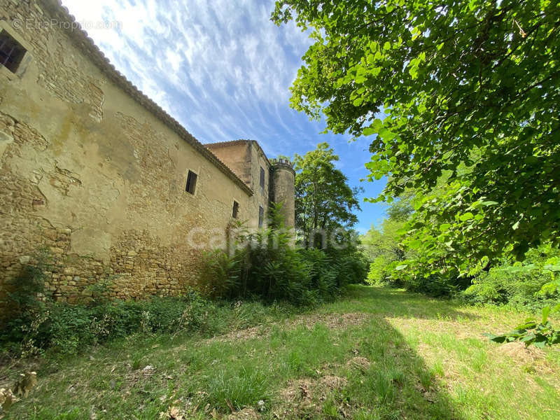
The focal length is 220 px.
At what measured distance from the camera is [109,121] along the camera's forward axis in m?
6.20

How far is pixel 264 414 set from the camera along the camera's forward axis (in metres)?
2.51

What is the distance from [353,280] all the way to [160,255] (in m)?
14.1

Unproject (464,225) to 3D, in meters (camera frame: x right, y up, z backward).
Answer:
(1.69, -0.14, -2.06)

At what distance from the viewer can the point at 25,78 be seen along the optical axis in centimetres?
456

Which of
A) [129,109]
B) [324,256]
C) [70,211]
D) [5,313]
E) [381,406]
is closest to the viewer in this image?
[381,406]

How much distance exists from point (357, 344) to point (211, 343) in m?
3.06

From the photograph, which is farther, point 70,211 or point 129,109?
point 129,109

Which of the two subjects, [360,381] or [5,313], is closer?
[360,381]

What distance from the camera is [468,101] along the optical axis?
192 cm

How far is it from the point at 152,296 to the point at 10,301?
318 cm

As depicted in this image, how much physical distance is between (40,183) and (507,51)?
25.0ft

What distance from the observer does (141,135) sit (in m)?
7.11

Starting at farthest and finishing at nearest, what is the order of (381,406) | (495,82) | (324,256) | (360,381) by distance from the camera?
(324,256), (360,381), (381,406), (495,82)

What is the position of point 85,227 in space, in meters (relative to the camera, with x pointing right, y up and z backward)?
(-4.76, -0.42, -5.50)

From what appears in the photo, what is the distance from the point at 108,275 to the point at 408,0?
7.94 m

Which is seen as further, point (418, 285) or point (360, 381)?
point (418, 285)

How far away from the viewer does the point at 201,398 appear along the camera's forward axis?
2.71 meters

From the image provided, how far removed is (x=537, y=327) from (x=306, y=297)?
8951mm

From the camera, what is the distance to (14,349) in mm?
3641

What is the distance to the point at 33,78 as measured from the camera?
4.67m

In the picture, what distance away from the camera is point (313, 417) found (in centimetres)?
248

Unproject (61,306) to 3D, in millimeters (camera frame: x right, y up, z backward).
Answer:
(-4505, -2003, -4637)
